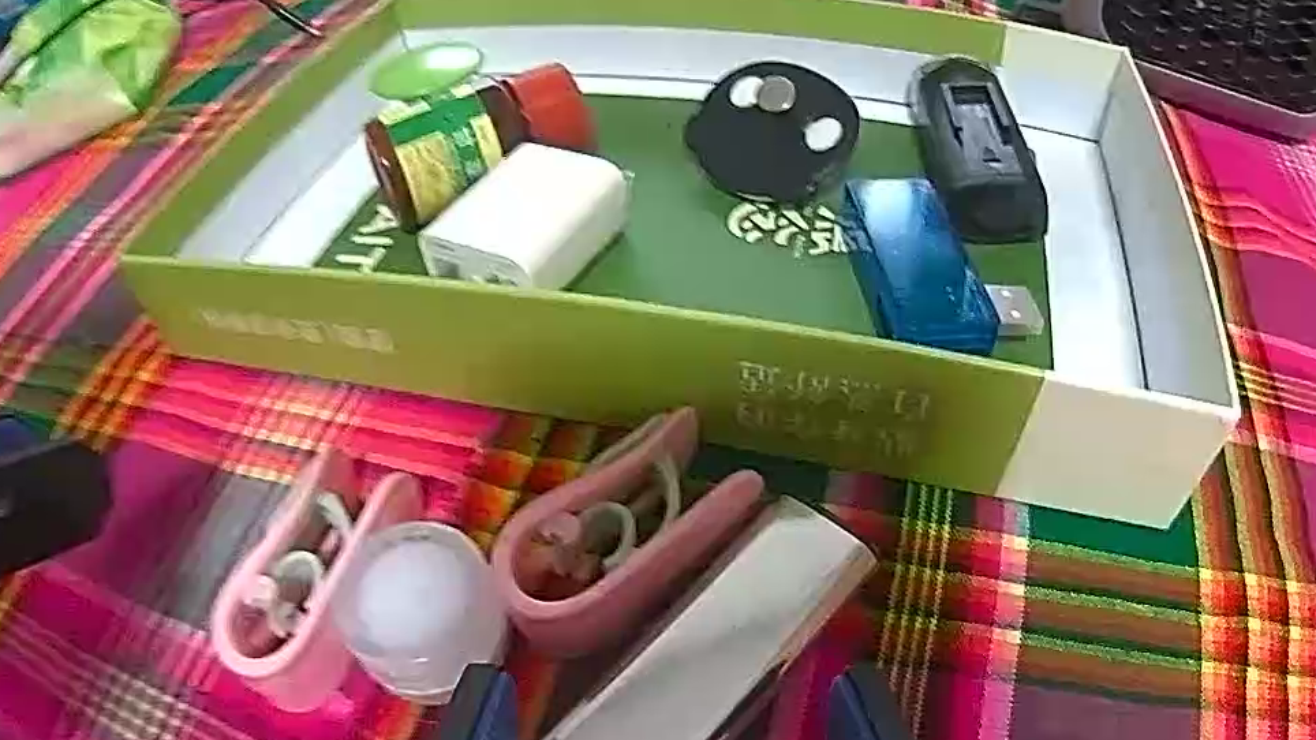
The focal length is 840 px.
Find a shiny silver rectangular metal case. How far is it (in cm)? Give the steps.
Location: (711, 666)
Edges: (635, 649), (730, 734)
Span in the image = sqrt((730 - 635)^2 + (734 - 649)^2) = 127 px
True span: about 2.0 cm
Depth = focal length * true span / span in the image = 840 * 2.0 / 127 = 13.2 cm
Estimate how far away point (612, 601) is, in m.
0.129
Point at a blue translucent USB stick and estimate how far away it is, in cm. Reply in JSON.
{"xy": [923, 262], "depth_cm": 16.7}
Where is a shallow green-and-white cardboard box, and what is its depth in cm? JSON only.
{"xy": [619, 361], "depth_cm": 14.9}
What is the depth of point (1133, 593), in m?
0.136
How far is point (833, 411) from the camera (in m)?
0.144
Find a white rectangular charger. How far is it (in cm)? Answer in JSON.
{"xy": [528, 224], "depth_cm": 17.6}
